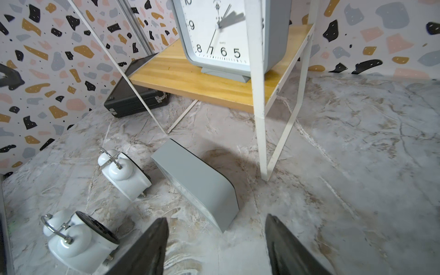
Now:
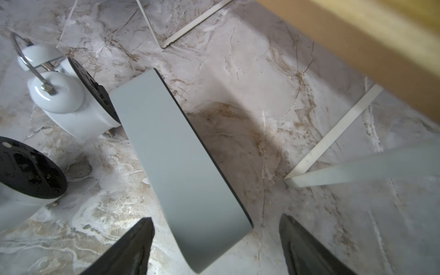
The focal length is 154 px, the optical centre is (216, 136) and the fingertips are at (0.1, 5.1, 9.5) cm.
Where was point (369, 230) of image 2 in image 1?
[324, 187]
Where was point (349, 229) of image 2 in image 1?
[312, 192]
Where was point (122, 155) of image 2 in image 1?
[154, 206]
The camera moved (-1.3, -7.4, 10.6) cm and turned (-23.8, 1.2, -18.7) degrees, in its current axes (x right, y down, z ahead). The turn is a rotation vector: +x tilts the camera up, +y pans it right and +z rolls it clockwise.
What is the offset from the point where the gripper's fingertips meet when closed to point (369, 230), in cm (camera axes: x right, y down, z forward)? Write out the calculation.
Same point in image 1: (324, 187)
Lens distortion: small
Corrected for the turn = (324, 187) rotated by (23.8, -1.2, 18.7) degrees = (300, 150)
Parallax in y = 150 - 230 = -80 px
Pixels from centre = 150 - 136 = 14 px
Depth = (focal length * move down - pixels from centre * move ahead) / parallax = (154 * (-7.4) - 14 * 10.6) / (-80) = (-1139.6 - 148.4) / (-80) = -1288 / (-80) = 16.1 cm
Right of the camera: about 16.0 cm
Down from the camera: about 9.2 cm
From the fingertips = (right, down, depth) - fingertips = (16.0, 9.2, 16.1) - (0.1, 5.1, 9.5) = (15.9, 4.1, 6.6) cm
Is that point where the fingertips would close? no
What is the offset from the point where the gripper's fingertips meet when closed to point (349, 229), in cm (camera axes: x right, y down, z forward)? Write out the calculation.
Same point in image 1: (312, 192)
Lens distortion: small
Corrected for the turn = (312, 192) rotated by (23.8, -1.2, 18.7) degrees = (288, 151)
Parallax in y = 151 - 229 = -78 px
Pixels from centre = 151 - 136 = 15 px
Depth = (focal length * move down - pixels from centre * move ahead) / parallax = (154 * (-7.4) - 15 * 10.6) / (-78) = (-1139.6 - 159) / (-78) = -1298.6 / (-78) = 16.6 cm
Right of the camera: about 14.4 cm
Down from the camera: about 9.3 cm
From the fingertips = (right, down, depth) - fingertips = (14.4, 9.3, 16.6) - (0.1, 5.1, 9.5) = (14.3, 4.2, 7.1) cm
Is that point where the fingertips would close? no
